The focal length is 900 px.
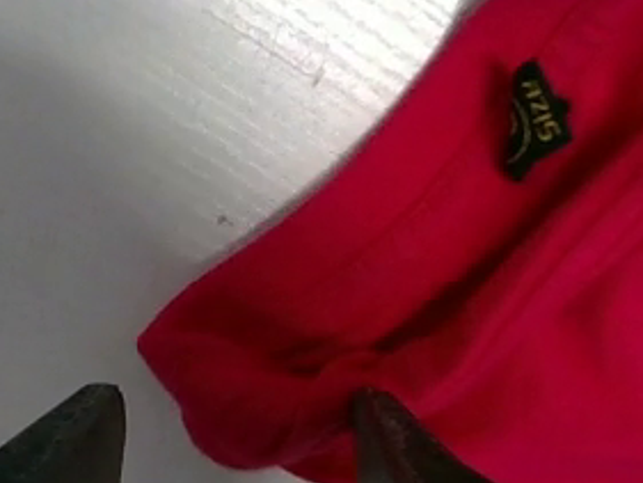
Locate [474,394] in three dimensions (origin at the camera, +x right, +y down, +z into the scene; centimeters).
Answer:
(2.9, 2.9, 17.1)

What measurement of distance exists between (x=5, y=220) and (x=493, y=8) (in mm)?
89

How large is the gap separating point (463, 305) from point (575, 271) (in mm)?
21

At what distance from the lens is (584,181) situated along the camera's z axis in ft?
0.54

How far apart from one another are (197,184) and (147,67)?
0.070 ft

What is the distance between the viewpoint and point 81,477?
0.387 feet

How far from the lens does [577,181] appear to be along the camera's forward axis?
16.5cm

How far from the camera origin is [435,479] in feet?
0.33

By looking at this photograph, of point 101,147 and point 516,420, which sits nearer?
point 101,147

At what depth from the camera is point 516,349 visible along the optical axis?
170 millimetres

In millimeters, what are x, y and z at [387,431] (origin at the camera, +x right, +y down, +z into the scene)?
(9, 25, 119)

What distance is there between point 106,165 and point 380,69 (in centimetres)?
5.0

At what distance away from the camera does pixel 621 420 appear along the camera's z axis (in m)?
0.18

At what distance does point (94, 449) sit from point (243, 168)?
0.06 m

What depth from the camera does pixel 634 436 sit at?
0.594 feet

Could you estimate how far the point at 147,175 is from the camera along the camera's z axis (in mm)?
154

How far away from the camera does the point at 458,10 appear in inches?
6.16

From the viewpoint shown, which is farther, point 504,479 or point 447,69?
point 504,479

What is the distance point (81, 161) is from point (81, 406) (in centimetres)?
4.4

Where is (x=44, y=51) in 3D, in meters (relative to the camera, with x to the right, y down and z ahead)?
(-0.045, -0.030, 0.144)
